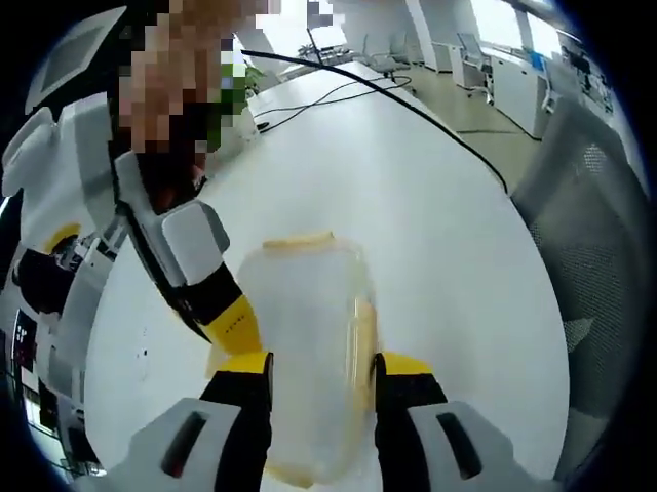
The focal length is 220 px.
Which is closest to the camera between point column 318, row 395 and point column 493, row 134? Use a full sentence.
Measured from the camera, the closer of point column 318, row 395 and point column 493, row 134 is point column 318, row 395.
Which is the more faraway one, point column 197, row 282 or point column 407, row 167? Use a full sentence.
Measured from the camera, the farther of point column 197, row 282 and point column 407, row 167 is point column 407, row 167.
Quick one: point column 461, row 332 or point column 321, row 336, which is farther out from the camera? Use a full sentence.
In terms of distance to the camera, between point column 321, row 336 and point column 461, row 332 the larger belongs to point column 321, row 336.
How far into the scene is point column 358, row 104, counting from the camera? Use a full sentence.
From the lens, point column 358, row 104 is about 48.5 cm away.
